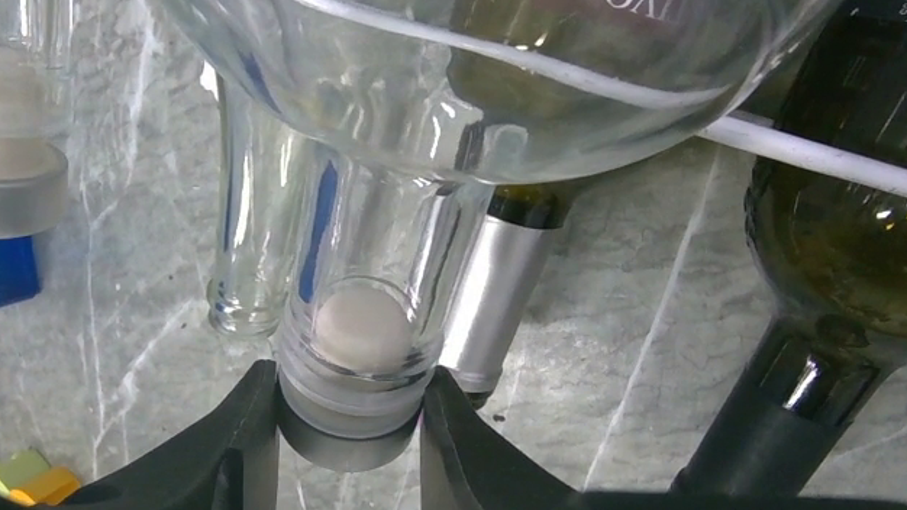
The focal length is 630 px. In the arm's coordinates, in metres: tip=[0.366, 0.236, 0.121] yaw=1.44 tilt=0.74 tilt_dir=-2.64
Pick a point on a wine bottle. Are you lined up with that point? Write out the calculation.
Wine bottle: at (870, 258)
Spot straight below the gripper: (451, 307)
Gap right in the image: about 0.102 m
Gap up in the image: about 0.028 m
Image right, in the arm's axes = (cos(yaw), sin(yaw)) = (cos(1.44), sin(1.44)) = (0.130, 0.991)
Image up, in the arm's axes = (-sin(yaw), cos(yaw)) = (-0.991, 0.130)
Move = gap right * image right + gap up * image up = 0.102 * (0.130, 0.991) + 0.028 * (-0.991, 0.130) = (-0.014, 0.105) m
New position = tip + move = (0.366, 0.236) + (-0.014, 0.105) = (0.352, 0.341) m
Distance to move = sqrt((-0.014)^2 + 0.105^2) = 0.106 m
Lined up (within 0.02 m)? 0.106 >= 0.02, so no
